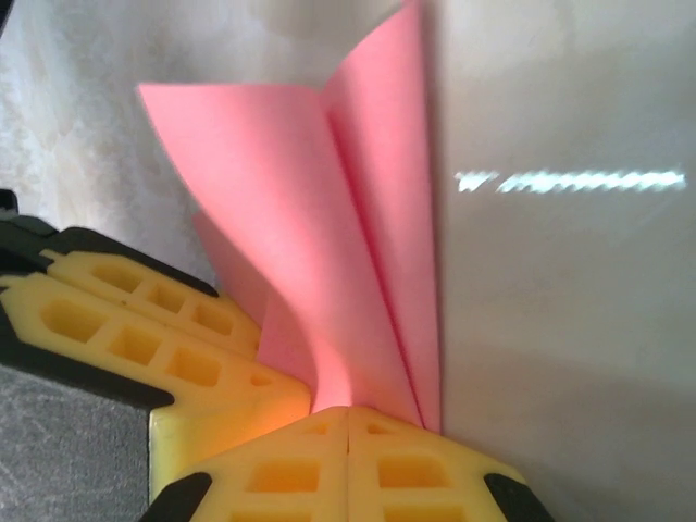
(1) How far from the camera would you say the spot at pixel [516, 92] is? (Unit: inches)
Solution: About 2.2 in from the camera.
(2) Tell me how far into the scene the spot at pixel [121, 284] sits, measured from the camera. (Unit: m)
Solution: I'd say 0.095 m.
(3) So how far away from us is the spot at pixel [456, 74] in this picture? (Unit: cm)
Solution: I'd say 6.0 cm.
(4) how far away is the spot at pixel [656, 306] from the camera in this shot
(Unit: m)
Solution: 0.051 m or so.
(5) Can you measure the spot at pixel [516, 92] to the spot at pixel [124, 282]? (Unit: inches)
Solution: Straight line: 3.4 in.
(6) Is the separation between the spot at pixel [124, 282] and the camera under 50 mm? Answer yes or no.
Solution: no
